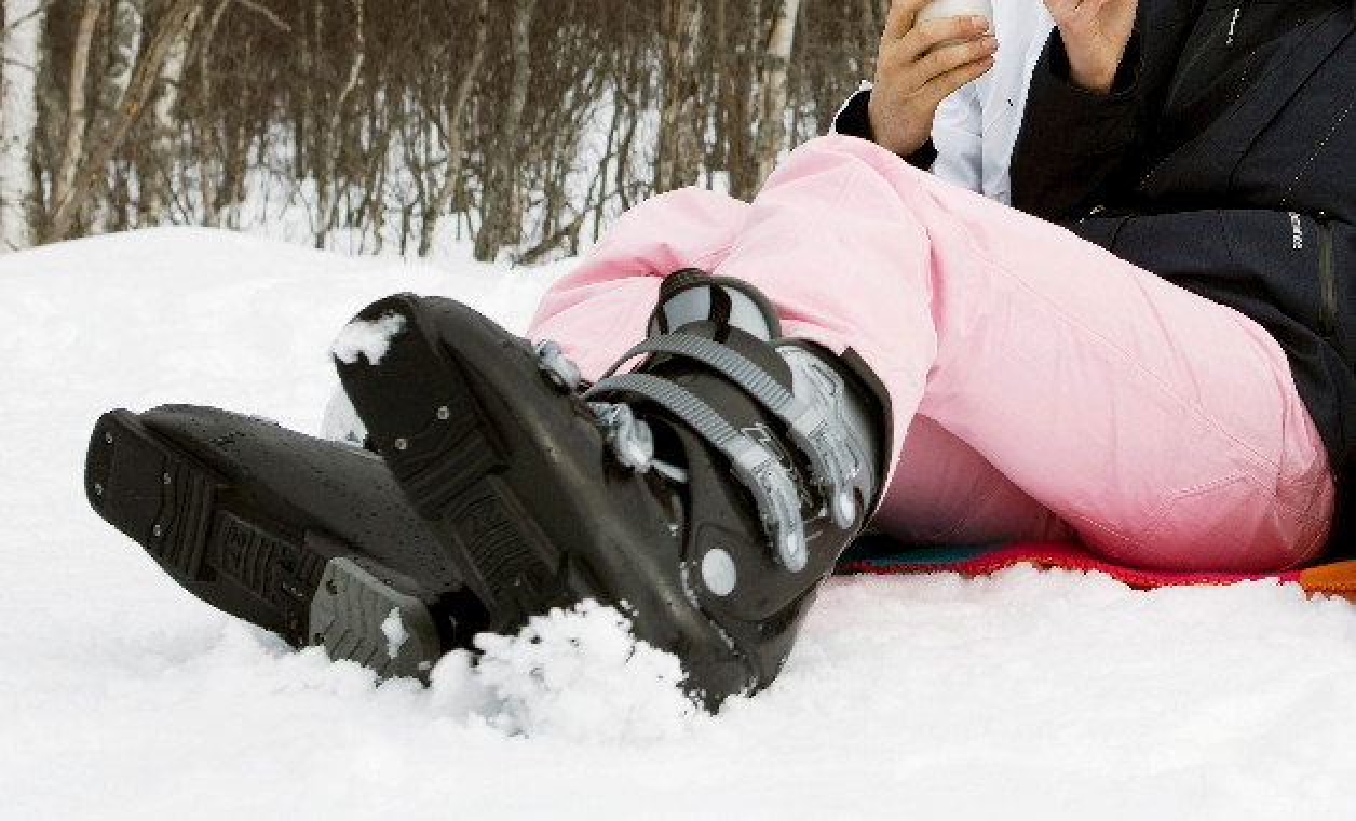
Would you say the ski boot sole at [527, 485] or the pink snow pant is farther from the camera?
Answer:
The pink snow pant
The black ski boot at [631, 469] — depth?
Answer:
1.187 m
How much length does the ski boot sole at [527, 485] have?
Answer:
0.292 m
